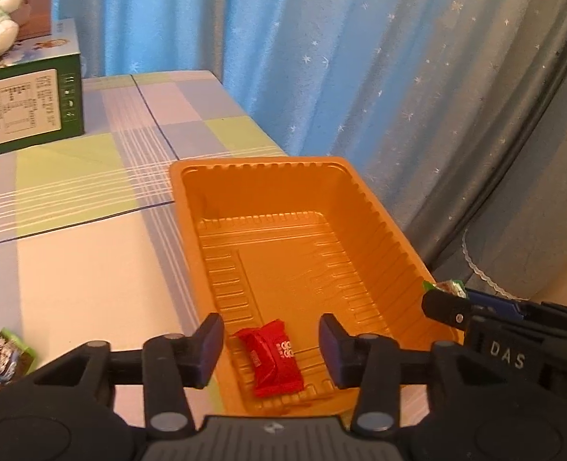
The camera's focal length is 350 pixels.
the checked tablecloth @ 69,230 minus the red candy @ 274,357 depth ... 6.1 centimeters
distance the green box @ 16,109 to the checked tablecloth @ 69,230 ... 20.6 centimeters
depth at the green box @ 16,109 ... 34.8 centimeters
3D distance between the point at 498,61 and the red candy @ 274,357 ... 96.2 centimeters
